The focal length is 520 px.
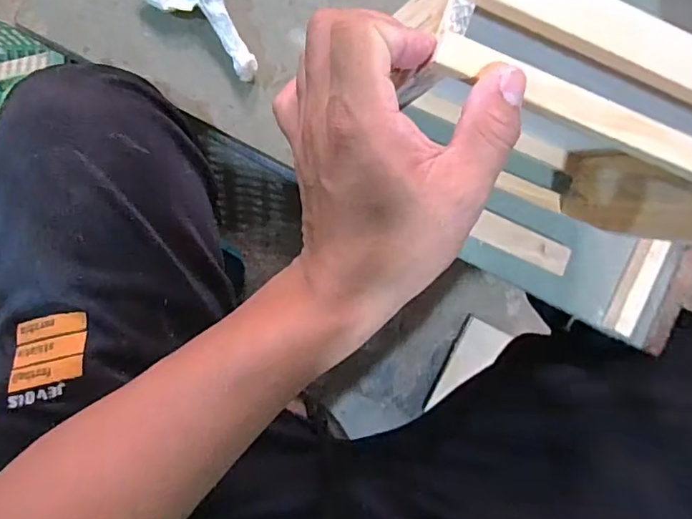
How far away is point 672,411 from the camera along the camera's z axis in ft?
1.697

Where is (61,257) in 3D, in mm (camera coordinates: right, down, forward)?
(-182, -2, 314)

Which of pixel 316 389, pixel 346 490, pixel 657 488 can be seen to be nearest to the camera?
pixel 346 490

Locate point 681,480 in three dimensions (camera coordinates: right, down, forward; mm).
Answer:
(271, 177, 503)

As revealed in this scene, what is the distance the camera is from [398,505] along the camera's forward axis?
462 millimetres

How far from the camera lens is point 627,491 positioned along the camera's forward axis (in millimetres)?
501

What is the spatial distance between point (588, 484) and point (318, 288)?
1.236 ft

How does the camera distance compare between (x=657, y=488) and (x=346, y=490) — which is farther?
(x=657, y=488)

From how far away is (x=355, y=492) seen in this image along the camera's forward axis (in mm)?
443

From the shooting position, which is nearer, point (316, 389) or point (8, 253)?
point (8, 253)

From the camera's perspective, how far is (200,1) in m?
0.365

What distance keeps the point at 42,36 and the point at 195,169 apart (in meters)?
0.153

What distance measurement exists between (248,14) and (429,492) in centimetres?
42.0

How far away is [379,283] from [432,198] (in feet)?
0.144

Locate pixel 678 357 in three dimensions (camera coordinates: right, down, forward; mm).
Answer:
(294, 83, 536)

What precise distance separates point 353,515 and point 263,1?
0.408 metres

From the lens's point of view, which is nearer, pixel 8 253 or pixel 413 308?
pixel 8 253

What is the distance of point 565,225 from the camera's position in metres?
0.490

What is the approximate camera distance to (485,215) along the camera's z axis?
1.504 ft

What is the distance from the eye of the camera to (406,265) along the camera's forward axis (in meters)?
0.233

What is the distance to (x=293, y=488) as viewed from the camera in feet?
1.367

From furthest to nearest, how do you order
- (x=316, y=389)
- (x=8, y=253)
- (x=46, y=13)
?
1. (x=316, y=389)
2. (x=46, y=13)
3. (x=8, y=253)

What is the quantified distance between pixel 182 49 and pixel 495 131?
27.0 cm
